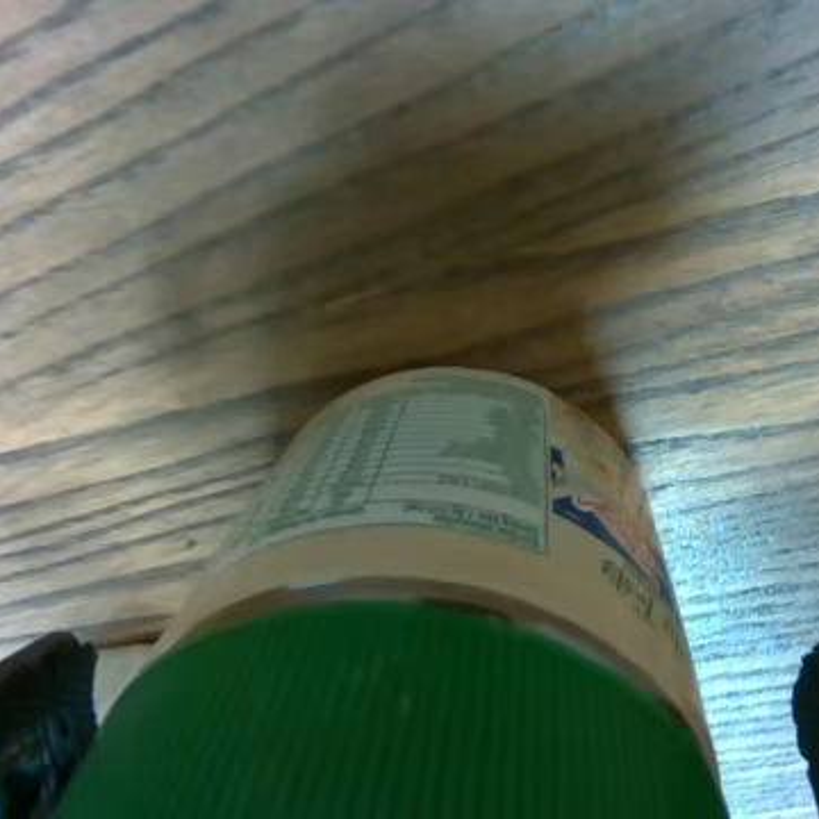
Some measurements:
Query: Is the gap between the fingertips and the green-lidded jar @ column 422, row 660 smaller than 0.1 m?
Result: Yes
